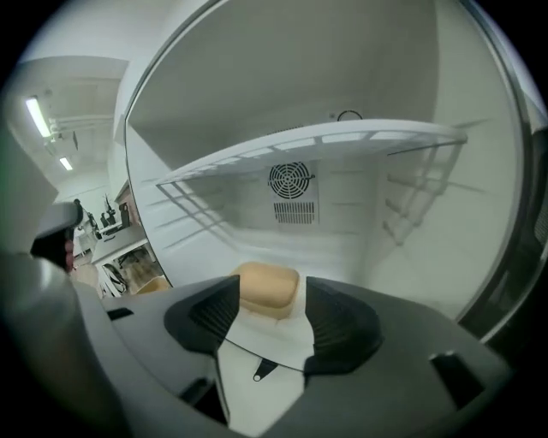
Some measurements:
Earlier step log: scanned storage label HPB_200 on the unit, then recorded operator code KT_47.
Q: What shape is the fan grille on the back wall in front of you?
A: The fan grille is round.
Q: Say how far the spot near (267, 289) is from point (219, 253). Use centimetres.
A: About 15.2 centimetres.
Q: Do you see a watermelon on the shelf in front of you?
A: No, there isn't one.
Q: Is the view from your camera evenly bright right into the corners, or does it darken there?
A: It darkens there.
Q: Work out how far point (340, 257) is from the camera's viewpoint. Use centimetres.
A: About 26.9 centimetres.
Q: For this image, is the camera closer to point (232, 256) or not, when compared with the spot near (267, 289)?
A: No.
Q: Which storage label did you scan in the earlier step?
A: I scanned storage label HPB_200.
